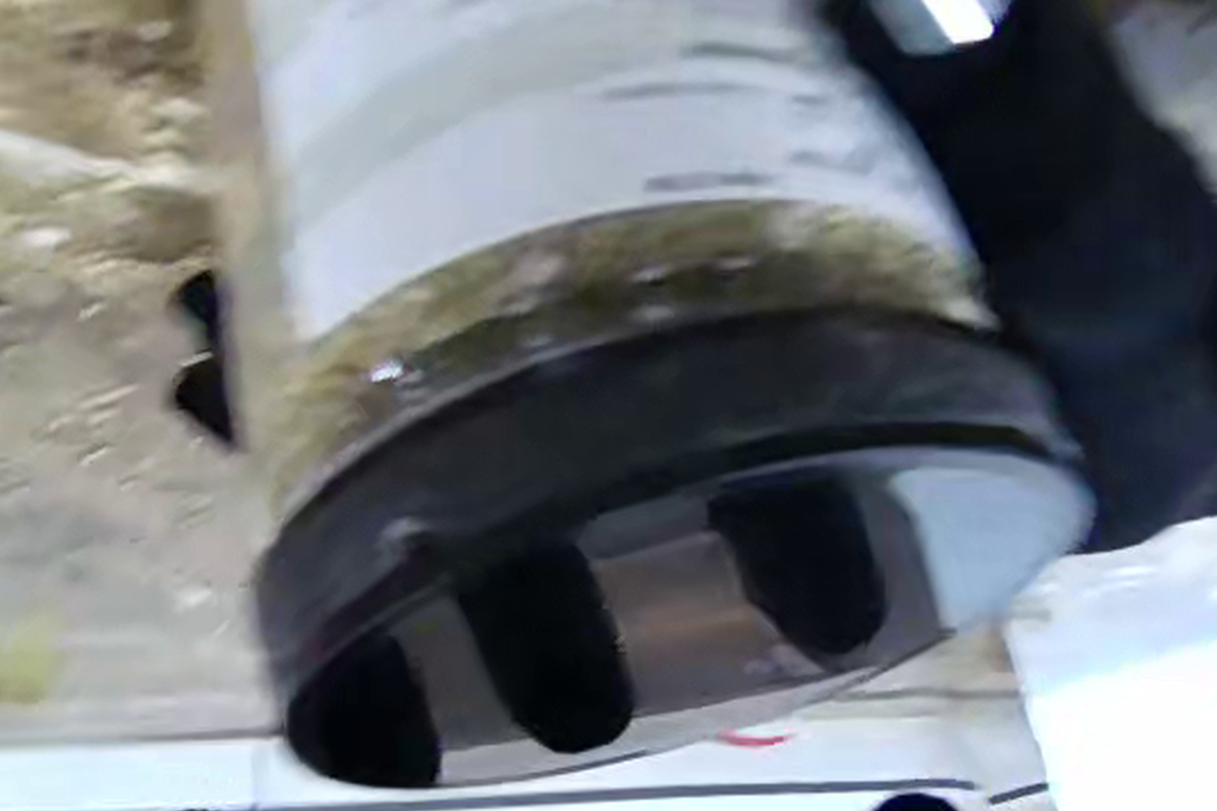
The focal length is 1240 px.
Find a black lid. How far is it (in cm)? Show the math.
Location: (857, 444)
Edges: (265, 648), (1062, 428)
Size in pixels = sqrt((1062 - 265)^2 + (648 - 428)^2) = 827 px
Real size: about 7.2 cm
Distance from the camera = focal length * real size / size in pixels = 1240 * 7.2 / 827 = 10.8 cm
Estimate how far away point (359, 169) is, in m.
0.11
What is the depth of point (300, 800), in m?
0.64
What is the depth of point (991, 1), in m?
0.12
